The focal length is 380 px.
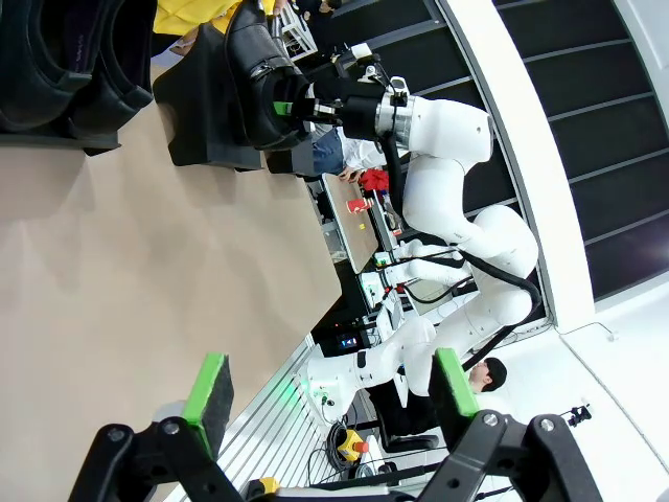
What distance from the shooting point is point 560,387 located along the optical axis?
3.030 meters

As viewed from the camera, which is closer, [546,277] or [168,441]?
[168,441]

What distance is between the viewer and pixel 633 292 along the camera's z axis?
3.803m

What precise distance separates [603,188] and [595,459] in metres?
3.267

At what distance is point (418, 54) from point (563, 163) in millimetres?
2216

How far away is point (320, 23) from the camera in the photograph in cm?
438.2

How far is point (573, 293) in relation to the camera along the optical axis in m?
4.063

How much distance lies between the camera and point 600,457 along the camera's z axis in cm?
192.6

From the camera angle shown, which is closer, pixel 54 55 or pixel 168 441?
pixel 168 441

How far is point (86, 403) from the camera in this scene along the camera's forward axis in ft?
0.922

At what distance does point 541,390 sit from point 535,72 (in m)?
3.558

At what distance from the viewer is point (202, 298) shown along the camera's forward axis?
52.3 cm

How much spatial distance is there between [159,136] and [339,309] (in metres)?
1.812

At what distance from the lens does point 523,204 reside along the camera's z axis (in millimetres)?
4151

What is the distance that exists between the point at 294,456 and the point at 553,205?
13.968ft

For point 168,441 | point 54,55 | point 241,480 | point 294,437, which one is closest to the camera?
point 168,441

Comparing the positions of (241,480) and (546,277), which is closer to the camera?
(241,480)

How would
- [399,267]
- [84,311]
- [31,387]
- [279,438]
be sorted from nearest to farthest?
[31,387]
[84,311]
[279,438]
[399,267]

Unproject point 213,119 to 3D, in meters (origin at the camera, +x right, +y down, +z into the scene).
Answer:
(-0.189, -0.216, 0.552)

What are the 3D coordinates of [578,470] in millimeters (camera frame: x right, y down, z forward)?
(66, 57, 75)

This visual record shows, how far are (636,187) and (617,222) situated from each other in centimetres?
53.3

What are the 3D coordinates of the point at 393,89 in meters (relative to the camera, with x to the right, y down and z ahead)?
(0.090, -0.252, 0.529)

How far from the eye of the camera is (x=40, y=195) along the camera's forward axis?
293 millimetres
